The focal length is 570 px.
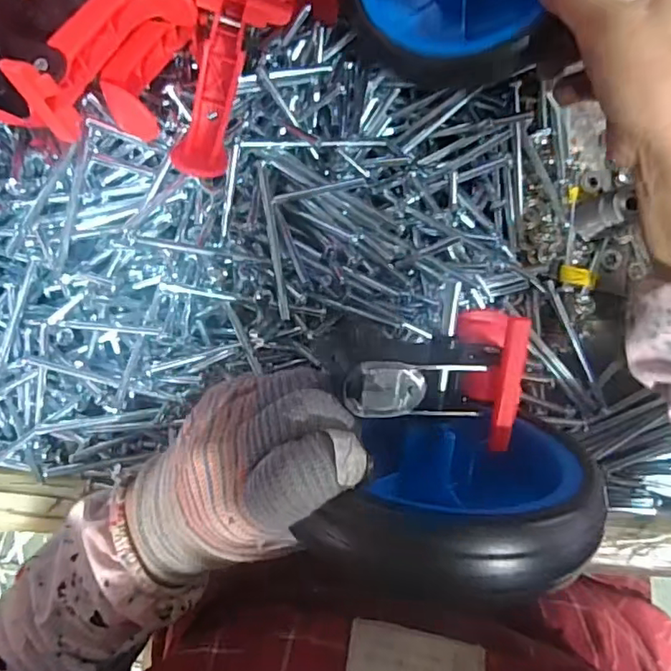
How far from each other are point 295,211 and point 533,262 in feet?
0.544

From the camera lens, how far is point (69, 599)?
0.272 meters

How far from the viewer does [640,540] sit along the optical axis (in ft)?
1.266

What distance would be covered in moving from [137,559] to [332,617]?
0.110 m

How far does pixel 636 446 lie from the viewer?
15.55 inches

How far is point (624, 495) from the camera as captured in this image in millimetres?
398

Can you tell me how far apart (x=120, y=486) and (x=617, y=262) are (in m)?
0.341

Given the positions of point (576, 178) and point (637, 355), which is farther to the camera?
point (576, 178)

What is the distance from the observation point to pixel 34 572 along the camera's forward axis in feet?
0.957

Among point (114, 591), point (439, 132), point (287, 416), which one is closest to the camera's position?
point (287, 416)

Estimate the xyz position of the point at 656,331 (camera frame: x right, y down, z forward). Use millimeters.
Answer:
(163, -2, 306)

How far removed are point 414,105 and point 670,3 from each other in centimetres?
14.6

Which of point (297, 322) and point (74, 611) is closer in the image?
point (74, 611)

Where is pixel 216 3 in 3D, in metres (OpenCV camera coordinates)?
(-0.059, -0.162, 0.273)

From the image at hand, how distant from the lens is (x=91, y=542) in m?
0.266

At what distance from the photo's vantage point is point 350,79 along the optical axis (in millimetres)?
371

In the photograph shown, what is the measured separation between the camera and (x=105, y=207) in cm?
33.2

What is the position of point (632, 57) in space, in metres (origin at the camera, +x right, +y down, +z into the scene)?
(0.133, -0.126, 0.269)

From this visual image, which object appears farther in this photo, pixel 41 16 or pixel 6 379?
pixel 6 379

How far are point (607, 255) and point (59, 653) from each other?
15.90 inches

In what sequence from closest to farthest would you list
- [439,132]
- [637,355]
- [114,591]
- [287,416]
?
1. [287,416]
2. [114,591]
3. [637,355]
4. [439,132]

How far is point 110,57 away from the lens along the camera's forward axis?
11.23 inches

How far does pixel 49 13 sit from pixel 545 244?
32.6 centimetres
